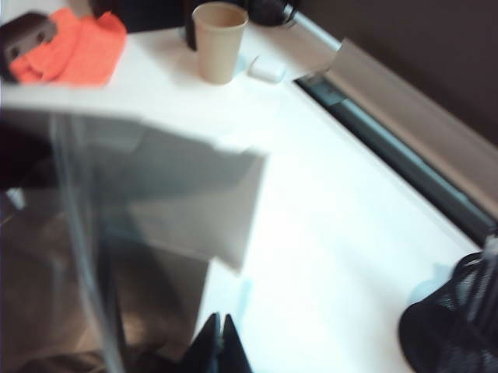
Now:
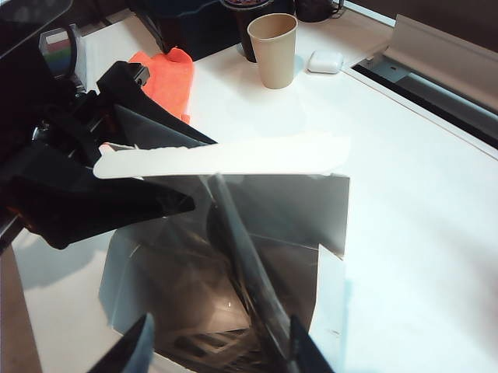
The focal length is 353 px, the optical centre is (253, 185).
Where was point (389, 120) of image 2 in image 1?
[320, 141]
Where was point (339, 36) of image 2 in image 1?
[286, 46]
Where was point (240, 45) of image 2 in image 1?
[182, 29]
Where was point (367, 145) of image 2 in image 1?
[295, 162]
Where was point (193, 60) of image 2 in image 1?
[127, 32]
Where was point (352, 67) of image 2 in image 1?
[293, 81]
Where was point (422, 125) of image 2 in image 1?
[349, 152]
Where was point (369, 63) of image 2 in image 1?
[310, 80]
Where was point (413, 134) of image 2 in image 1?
[340, 159]
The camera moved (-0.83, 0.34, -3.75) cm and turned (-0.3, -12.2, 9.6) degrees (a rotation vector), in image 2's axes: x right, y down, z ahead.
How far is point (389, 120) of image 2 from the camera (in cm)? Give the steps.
Match in image 1: (320, 141)
Lens distortion: small
Corrected for the turn = (320, 141) rotated by (0.3, 12.2, -9.6) degrees = (393, 118)
Shift in x = 393 - 389 = 4 px, too small to triangulate
Depth ≈ 50.2 cm
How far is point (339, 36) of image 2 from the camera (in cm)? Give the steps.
Match in image 1: (286, 46)
Lens distortion: small
Corrected for the turn = (286, 46) rotated by (0.3, 12.2, -9.6) degrees = (339, 29)
Shift in y = 29 - 36 = -7 px, too small to triangulate
Depth ≈ 66.1 cm
